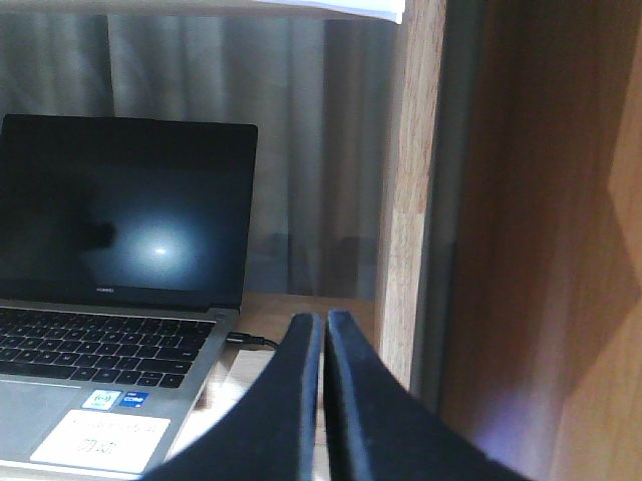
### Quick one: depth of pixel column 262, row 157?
66.4 cm

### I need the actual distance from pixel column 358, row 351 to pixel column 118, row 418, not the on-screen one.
34.0 cm

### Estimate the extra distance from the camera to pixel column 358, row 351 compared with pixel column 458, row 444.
2.9 cm

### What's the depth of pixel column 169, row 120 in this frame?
60.0 cm

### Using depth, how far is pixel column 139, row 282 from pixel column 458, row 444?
53.3 cm

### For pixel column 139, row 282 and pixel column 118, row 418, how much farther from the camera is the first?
18.0 cm

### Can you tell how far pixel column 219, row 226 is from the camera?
56.0 cm

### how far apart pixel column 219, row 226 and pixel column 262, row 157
14.3 cm

